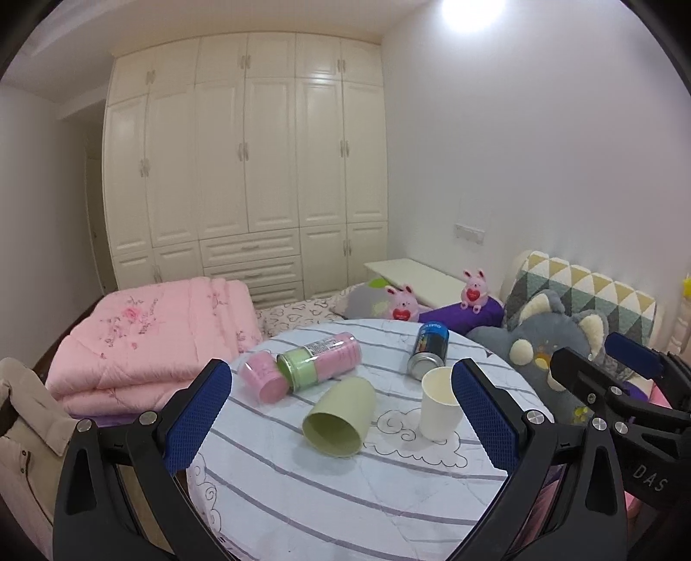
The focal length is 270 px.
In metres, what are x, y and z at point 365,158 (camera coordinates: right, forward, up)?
(0.214, 2.048, 1.050)

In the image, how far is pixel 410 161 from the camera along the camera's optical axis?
1.82 m

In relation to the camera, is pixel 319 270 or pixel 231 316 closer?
pixel 231 316

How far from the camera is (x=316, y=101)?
1756 millimetres

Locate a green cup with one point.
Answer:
(339, 417)

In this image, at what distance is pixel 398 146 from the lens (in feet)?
6.28

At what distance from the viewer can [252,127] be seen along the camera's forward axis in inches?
65.51

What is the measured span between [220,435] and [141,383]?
2.002ft

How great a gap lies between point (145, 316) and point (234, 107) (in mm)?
1586

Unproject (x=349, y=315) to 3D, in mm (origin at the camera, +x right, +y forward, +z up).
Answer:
(54, 1483, -174)

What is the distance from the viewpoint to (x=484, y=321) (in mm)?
920

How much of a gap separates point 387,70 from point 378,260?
177.7 cm

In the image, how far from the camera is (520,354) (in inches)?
28.50

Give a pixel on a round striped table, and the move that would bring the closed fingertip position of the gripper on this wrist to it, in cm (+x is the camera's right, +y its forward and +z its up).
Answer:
[346,509], offset (0.7, 8.1, -21.0)

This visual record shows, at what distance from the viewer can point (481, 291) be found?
940 millimetres

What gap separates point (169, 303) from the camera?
111.2 cm

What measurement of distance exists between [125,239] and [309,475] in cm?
214.5

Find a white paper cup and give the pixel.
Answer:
(440, 403)

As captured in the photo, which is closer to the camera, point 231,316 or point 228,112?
point 231,316

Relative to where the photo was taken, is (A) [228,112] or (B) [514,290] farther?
(A) [228,112]
